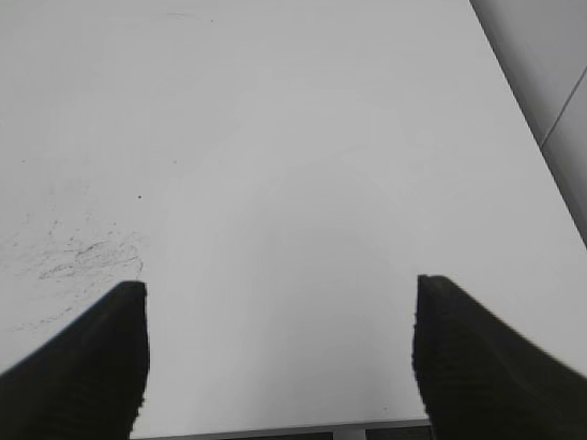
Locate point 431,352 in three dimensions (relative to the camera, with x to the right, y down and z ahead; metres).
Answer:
(0.028, 0.027, 0.110)

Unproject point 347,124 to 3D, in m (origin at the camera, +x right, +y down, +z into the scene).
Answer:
(0.049, -0.087, 0.477)

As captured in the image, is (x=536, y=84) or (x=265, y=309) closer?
(x=265, y=309)

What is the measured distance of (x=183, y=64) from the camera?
0.520 meters

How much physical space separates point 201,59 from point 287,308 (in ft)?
0.932

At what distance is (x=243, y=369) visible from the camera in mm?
350

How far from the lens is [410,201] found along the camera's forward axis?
0.428 meters

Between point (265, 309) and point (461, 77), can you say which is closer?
point (265, 309)

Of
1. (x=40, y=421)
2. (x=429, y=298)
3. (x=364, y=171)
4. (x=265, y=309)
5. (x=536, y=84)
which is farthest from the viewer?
(x=536, y=84)

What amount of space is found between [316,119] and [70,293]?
253 mm

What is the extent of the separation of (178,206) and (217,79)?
0.152 m

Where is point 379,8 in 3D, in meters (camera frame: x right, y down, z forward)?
(0.095, -0.233, 0.575)

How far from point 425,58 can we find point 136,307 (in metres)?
0.486

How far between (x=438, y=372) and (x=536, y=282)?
0.320m

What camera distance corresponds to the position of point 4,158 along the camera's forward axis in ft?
1.474

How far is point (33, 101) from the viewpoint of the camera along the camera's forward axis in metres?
0.489

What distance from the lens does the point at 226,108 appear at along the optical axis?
1.597ft

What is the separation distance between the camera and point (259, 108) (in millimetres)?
487

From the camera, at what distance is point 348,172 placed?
445 mm

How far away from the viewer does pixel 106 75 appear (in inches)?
20.06

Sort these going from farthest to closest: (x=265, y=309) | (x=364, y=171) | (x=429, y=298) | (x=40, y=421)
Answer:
(x=364, y=171) > (x=265, y=309) > (x=429, y=298) > (x=40, y=421)

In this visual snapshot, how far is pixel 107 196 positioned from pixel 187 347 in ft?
0.492

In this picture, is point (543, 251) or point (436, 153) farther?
point (436, 153)
